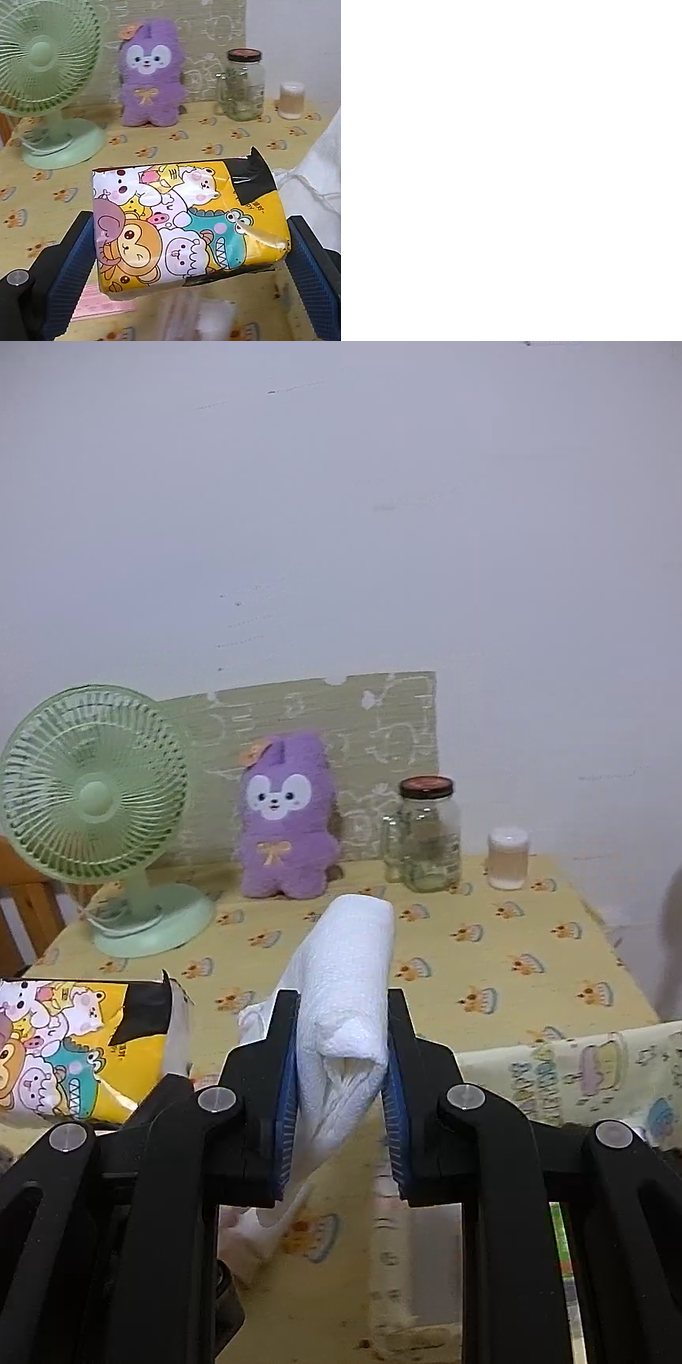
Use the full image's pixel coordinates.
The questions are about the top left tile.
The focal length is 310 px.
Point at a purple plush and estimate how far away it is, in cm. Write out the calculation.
Location: (151, 76)
Edges: (121, 75), (181, 71)
Apparent size = √((181 - 121)² + (75 - 71)²) = 60 px
Real size ≈ 12.4 cm
Depth = focal length × real size / apparent size = 310 × 12.4 / 60 = 64.1 cm
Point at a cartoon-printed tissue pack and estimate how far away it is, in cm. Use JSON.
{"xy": [186, 231], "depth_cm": 10.4}
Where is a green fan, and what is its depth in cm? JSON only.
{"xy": [35, 66], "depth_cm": 38.4}
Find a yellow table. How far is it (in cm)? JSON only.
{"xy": [186, 151], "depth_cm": 54.2}
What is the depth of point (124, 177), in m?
0.12
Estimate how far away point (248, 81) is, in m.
0.61
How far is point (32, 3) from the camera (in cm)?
35.8
